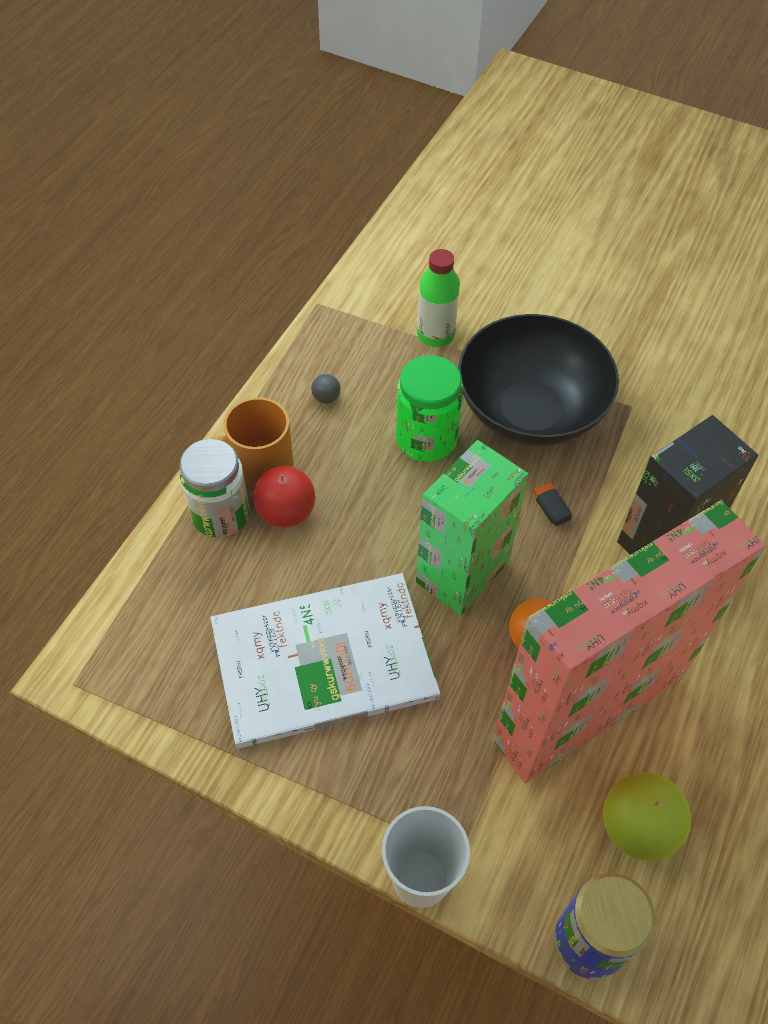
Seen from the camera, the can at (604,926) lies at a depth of 83.7 cm.
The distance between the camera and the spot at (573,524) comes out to 118.7 cm.
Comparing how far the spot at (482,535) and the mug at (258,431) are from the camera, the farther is the mug at (258,431).
